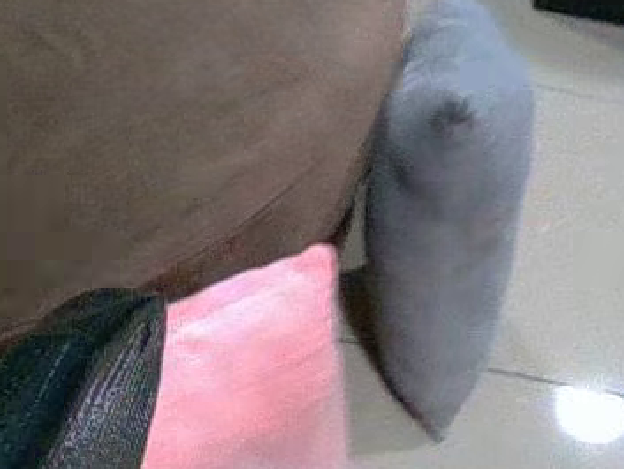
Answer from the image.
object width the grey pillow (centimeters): 13.9
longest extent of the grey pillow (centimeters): 42.1
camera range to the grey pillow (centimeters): 59.0
